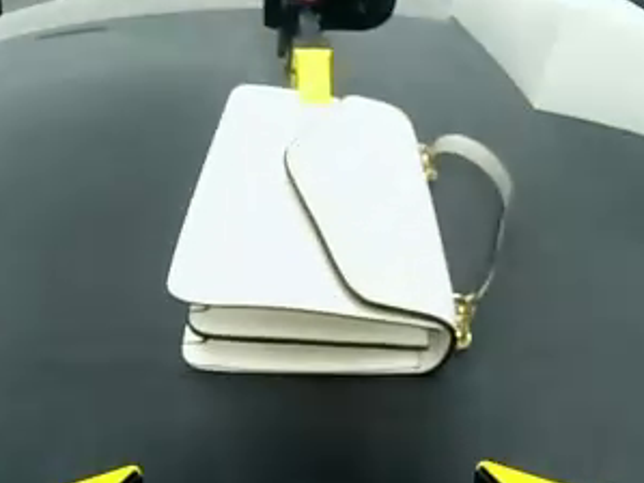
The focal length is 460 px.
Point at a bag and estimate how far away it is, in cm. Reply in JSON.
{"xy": [313, 233], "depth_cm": 21.3}
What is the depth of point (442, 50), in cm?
53.6
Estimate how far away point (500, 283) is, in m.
0.28
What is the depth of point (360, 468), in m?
0.20
